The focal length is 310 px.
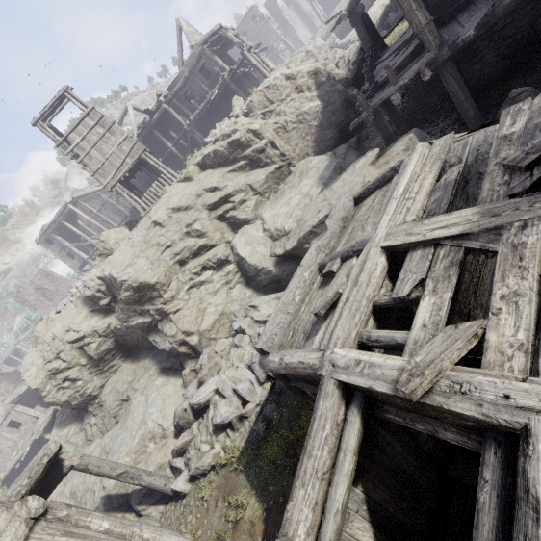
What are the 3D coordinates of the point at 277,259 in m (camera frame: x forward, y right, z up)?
(12.83, 0.31, 0.48)

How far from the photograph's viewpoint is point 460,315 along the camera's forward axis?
322cm

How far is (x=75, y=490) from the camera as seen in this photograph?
13904mm

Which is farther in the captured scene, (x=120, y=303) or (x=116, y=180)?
(x=116, y=180)

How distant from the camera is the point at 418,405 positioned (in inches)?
116

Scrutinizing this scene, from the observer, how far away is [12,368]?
66.5 meters

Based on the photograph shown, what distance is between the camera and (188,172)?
53.6ft

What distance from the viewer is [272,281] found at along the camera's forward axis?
13.1m

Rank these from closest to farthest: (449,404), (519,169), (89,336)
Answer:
1. (449,404)
2. (519,169)
3. (89,336)

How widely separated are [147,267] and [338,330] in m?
11.0

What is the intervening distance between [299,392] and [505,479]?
435cm

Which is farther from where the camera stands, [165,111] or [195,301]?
[165,111]

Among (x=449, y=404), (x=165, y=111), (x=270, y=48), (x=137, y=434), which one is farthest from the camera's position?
(x=270, y=48)

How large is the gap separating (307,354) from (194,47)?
27481 millimetres

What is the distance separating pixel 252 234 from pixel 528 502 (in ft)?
41.5

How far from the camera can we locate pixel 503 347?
8.79ft

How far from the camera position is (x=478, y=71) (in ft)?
34.7

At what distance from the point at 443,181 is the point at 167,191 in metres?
15.8

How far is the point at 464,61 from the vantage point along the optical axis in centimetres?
1048

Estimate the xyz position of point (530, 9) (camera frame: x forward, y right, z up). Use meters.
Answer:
(9.18, 7.99, 8.02)

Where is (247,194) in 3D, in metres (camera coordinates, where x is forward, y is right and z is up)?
(14.94, -1.09, 3.70)

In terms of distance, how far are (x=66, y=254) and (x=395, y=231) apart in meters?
44.1

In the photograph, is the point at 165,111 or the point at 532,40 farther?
the point at 165,111
